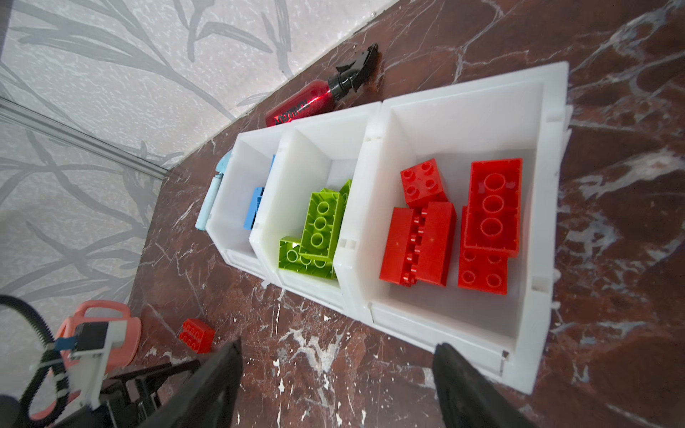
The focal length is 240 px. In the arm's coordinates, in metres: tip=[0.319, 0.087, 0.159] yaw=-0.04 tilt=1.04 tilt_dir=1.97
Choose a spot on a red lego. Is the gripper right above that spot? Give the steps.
Red lego: pixel (422, 182)
Where the gripper would land: (420, 343)
Offset right in the picture ≈ 0.022 m
Offset up in the picture ≈ 0.119 m
Picture right, in the arm's axes = (cos(yaw), sin(yaw)) = (cos(-0.04), sin(-0.04)) = (0.999, -0.040)
Picture up, in the arm's axes = (-sin(yaw), cos(yaw)) = (0.040, 0.999)
Move = offset right × picture right + offset up × picture up = 0.022 × (0.999, -0.040) + 0.119 × (0.040, 0.999) = (0.027, 0.118) m
New position = tip + move = (0.319, 0.087) + (0.027, 0.118) = (0.346, 0.205) m
Distance to move = √(0.027² + 0.118²) = 0.121 m
Lined up (within 0.02 m)? 0.121 ≥ 0.02, so no
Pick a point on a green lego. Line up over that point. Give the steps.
Green lego: pixel (291, 262)
Where the gripper would land: (420, 343)
Offset right in the picture ≈ -0.134 m
Offset up in the picture ≈ 0.077 m
Picture right, in the arm's axes = (cos(yaw), sin(yaw)) = (cos(-0.04), sin(-0.04)) = (0.999, -0.040)
Picture up, in the arm's axes = (-sin(yaw), cos(yaw)) = (0.040, 0.999)
Move = offset right × picture right + offset up × picture up = -0.134 × (0.999, -0.040) + 0.077 × (0.040, 0.999) = (-0.131, 0.082) m
New position = tip + move = (0.319, 0.087) + (-0.131, 0.082) = (0.188, 0.169) m
Distance to move = √((-0.131)² + 0.082²) = 0.155 m
Lined up before moving (within 0.02 m)? 0.155 ≥ 0.02, so no
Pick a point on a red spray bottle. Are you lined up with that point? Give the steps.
Red spray bottle: pixel (315, 100)
Where the gripper would land: (420, 343)
Offset right in the picture ≈ -0.104 m
Offset up in the picture ≈ 0.294 m
Picture right, in the arm's axes = (cos(yaw), sin(yaw)) = (cos(-0.04), sin(-0.04)) = (0.999, -0.040)
Picture up, in the arm's axes = (-sin(yaw), cos(yaw)) = (0.040, 0.999)
Move = offset right × picture right + offset up × picture up = -0.104 × (0.999, -0.040) + 0.294 × (0.040, 0.999) = (-0.092, 0.298) m
New position = tip + move = (0.319, 0.087) + (-0.092, 0.298) = (0.227, 0.385) m
Distance to move = √((-0.092)² + 0.298²) = 0.312 m
Lined up (within 0.02 m)? 0.312 ≥ 0.02, so no
